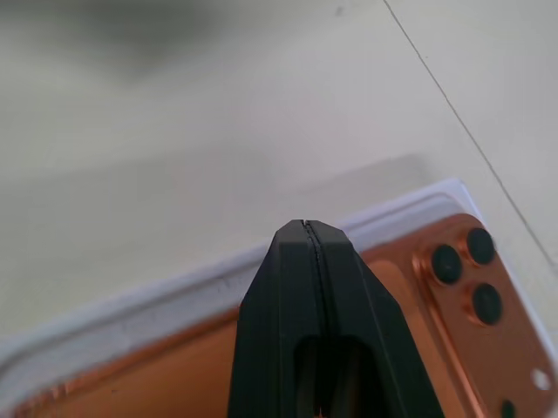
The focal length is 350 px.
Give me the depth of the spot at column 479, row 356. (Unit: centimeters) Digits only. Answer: 11.7
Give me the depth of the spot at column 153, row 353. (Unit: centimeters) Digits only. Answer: 8.6
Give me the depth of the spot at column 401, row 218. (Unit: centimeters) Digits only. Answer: 14.2
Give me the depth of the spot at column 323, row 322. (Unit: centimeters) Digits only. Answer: 6.1
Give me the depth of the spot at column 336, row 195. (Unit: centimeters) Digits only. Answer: 15.4
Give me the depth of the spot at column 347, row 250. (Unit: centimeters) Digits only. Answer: 7.6
